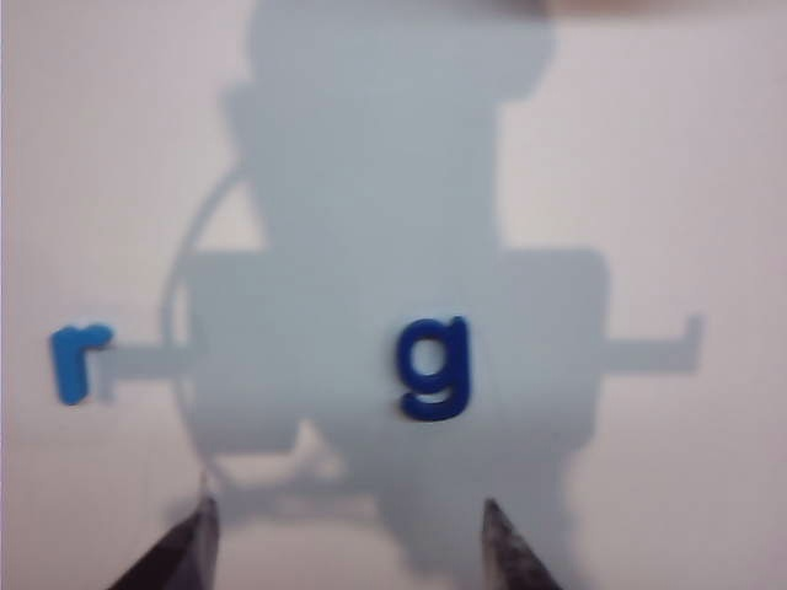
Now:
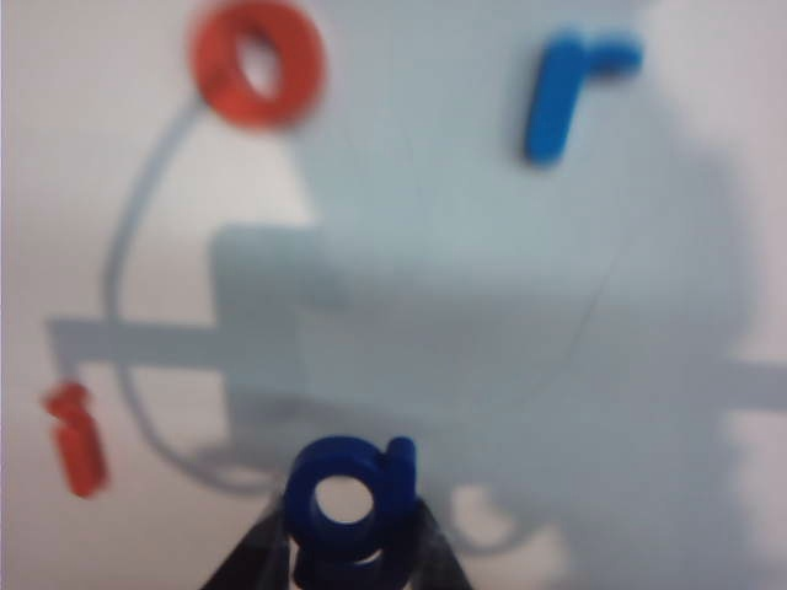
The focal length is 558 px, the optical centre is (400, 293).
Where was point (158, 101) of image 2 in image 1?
out of view
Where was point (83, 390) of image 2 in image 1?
out of view
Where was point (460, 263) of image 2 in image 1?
[42, 469]
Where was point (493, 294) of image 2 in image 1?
[70, 484]
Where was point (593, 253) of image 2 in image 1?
[122, 446]
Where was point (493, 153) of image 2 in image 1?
[41, 398]
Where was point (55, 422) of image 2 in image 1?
out of view
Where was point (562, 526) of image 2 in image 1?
out of view
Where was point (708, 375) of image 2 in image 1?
[224, 508]
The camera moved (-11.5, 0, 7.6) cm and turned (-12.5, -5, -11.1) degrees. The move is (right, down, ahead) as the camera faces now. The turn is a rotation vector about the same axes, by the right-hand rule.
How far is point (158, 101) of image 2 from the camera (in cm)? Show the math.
Match in image 1: out of view, so can't triangulate
Depth ≈ 11.2 cm
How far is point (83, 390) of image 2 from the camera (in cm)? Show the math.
Match in image 1: out of view, so can't triangulate
Depth ≈ 13.9 cm
